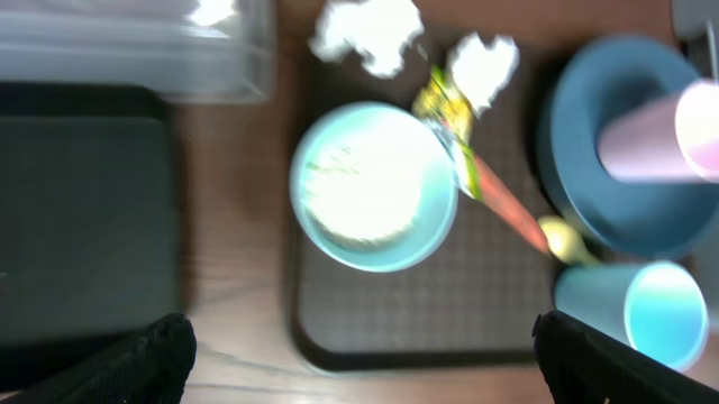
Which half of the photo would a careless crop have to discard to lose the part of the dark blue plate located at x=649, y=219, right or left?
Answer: Right
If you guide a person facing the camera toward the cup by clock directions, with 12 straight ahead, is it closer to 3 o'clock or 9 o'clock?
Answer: 9 o'clock
